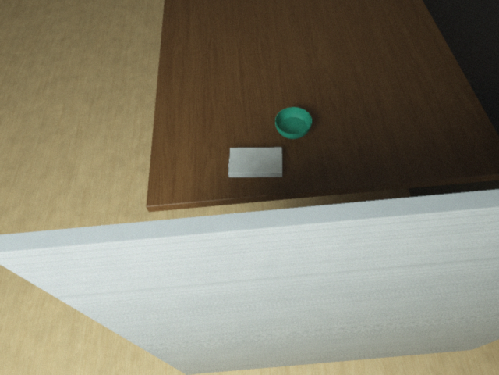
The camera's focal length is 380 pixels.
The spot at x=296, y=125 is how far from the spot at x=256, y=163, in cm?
17.8
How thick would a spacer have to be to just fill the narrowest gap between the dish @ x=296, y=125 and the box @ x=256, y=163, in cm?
3.6
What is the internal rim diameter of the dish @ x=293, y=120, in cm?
9.8
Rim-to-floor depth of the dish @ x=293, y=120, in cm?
2.9
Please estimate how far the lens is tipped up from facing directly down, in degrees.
33
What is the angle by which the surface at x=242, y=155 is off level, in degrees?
0
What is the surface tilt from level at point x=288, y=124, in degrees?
0
